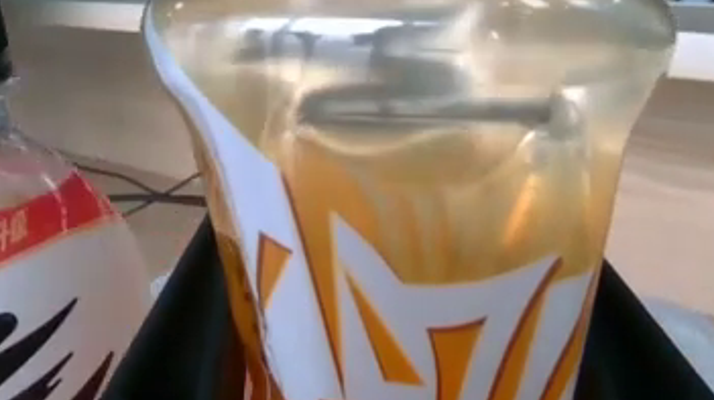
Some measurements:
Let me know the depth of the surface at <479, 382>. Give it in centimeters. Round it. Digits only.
8
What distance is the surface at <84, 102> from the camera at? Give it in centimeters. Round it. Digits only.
67
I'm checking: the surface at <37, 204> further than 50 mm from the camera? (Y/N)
Y
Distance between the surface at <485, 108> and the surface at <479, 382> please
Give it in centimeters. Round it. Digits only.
3
